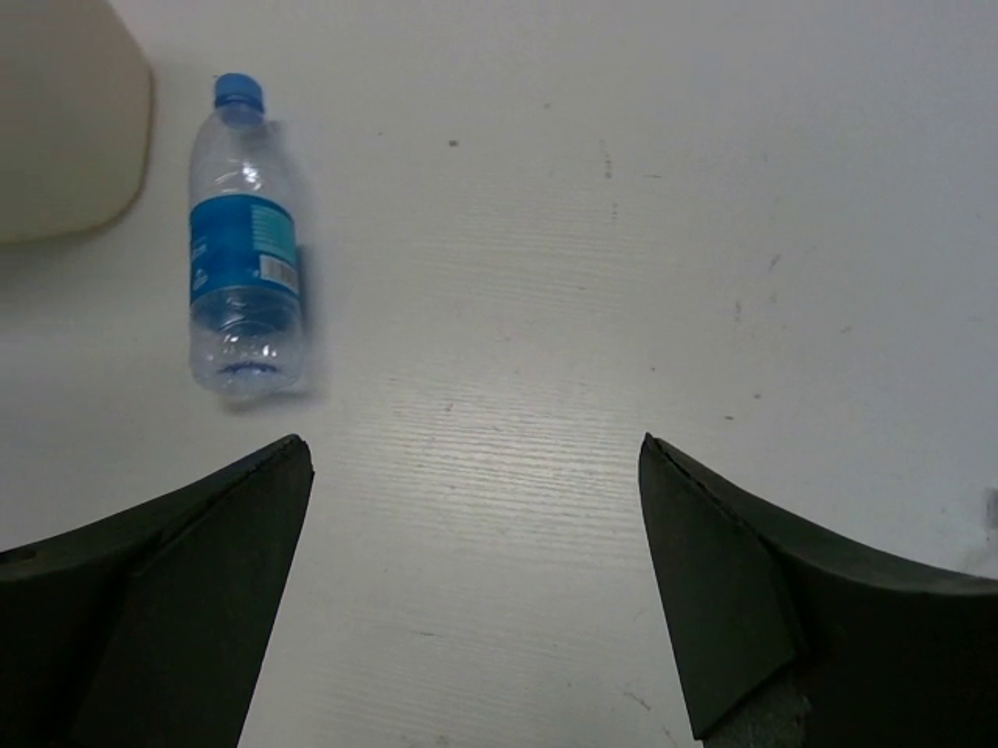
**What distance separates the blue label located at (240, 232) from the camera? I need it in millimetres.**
356 mm

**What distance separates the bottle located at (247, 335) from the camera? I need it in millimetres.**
344 mm

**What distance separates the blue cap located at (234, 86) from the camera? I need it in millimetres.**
415 mm

